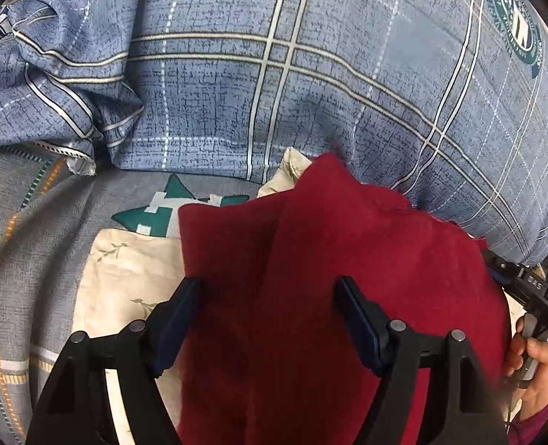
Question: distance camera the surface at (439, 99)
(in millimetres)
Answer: 128

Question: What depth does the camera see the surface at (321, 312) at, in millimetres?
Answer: 103

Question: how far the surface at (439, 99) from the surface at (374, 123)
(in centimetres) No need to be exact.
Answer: 7

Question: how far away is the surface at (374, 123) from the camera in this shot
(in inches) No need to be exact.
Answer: 6

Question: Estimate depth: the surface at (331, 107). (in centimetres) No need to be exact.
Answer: 14

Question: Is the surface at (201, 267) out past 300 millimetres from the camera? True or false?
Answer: False.

